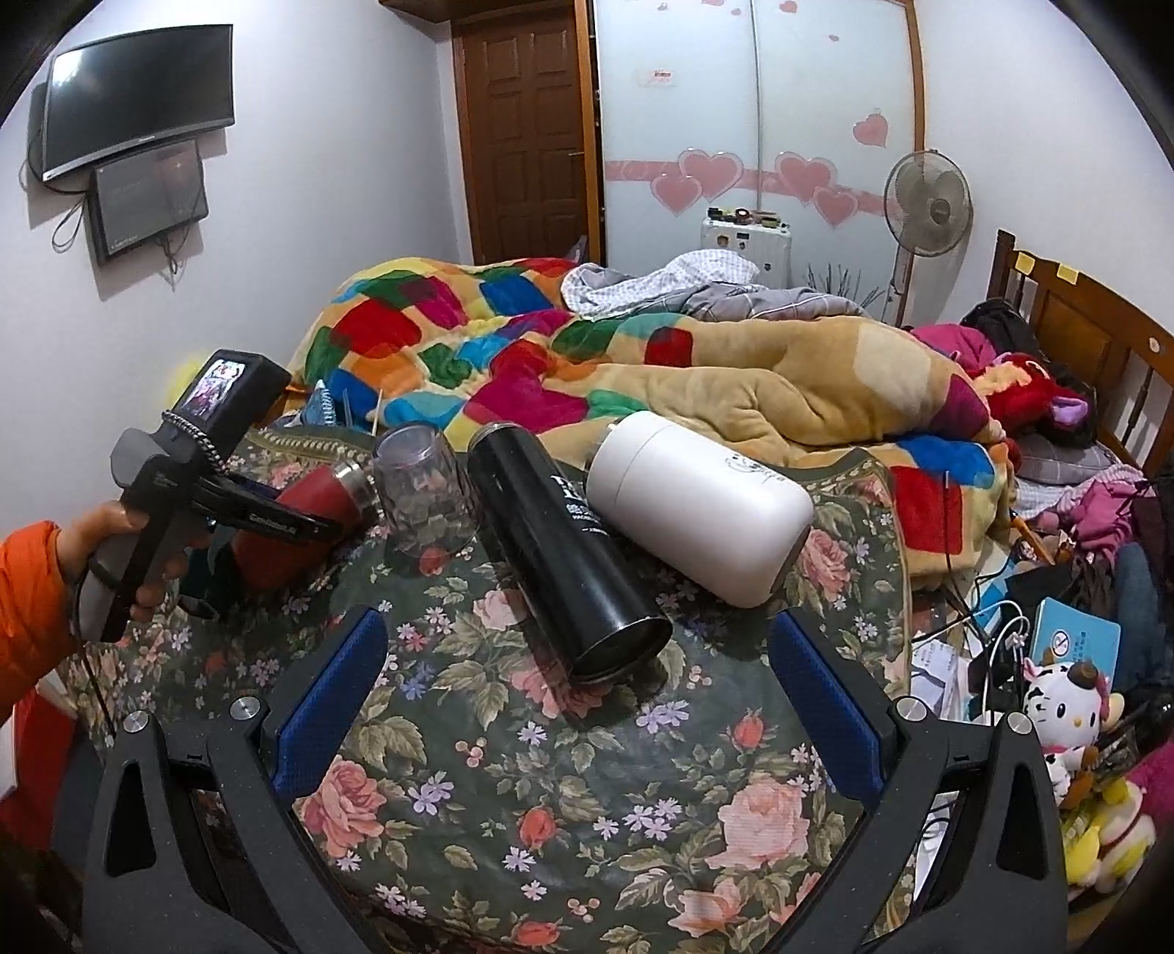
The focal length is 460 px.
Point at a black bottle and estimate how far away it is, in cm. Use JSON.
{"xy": [566, 558], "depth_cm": 24.0}
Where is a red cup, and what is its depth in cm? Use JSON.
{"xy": [321, 491], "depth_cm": 31.3}
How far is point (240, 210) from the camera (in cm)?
100.9
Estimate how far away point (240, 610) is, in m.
0.29
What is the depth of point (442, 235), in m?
2.40
